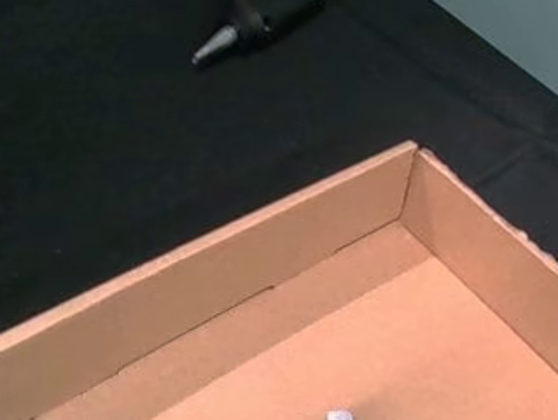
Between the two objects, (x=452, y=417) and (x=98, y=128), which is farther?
(x=98, y=128)

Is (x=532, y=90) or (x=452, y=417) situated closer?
(x=452, y=417)

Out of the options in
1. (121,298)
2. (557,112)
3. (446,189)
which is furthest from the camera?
(557,112)

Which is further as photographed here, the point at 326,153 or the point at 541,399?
the point at 326,153

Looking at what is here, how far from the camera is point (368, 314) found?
25.6cm

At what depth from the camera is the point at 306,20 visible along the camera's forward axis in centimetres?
38.5

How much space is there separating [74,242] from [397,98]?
0.170 metres

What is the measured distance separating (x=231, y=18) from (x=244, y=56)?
0.064 ft

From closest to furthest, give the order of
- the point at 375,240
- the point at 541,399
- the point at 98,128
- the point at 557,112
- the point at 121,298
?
1. the point at 121,298
2. the point at 541,399
3. the point at 375,240
4. the point at 98,128
5. the point at 557,112

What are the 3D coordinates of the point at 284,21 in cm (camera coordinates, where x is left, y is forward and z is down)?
(-0.4, 36.6, -9.6)

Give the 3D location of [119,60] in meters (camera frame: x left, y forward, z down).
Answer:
(0.076, 0.350, -0.071)

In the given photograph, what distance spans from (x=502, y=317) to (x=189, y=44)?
209 mm

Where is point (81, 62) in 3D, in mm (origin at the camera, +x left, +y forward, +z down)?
(93, 348, -70)

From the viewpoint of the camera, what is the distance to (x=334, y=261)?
27.2 cm

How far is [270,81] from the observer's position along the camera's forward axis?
1.144 ft

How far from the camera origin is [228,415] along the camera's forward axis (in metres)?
0.225

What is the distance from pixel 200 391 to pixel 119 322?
0.036 m

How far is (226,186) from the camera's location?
0.982 feet

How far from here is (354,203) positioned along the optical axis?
0.261m

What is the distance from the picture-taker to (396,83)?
35.5 centimetres

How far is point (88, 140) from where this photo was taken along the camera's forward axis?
1.021ft

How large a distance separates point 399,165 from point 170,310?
0.101 m

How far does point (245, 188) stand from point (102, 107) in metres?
0.080
